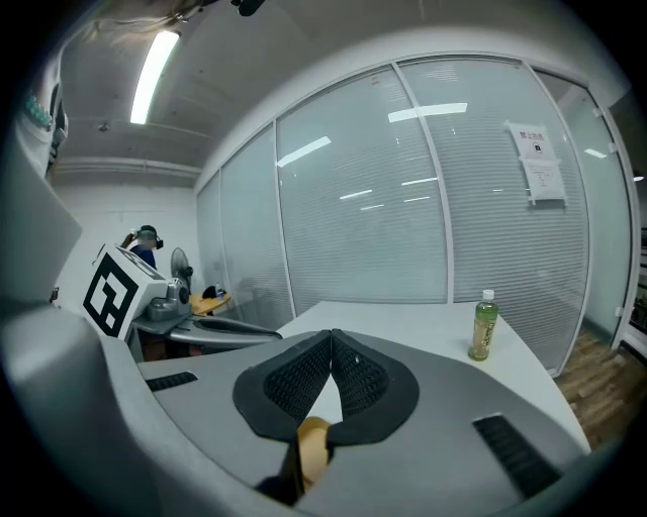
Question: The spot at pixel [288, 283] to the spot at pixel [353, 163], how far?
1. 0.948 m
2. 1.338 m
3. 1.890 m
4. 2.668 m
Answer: 1

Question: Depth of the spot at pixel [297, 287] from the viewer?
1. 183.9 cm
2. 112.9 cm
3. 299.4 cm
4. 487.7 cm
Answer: 2

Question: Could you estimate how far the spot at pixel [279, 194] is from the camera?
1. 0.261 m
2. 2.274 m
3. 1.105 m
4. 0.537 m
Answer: 3

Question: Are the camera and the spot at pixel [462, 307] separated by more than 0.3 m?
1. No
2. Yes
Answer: 2

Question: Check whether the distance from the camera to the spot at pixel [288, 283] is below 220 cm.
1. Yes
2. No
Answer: 1

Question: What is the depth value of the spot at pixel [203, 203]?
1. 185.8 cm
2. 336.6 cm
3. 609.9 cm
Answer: 1

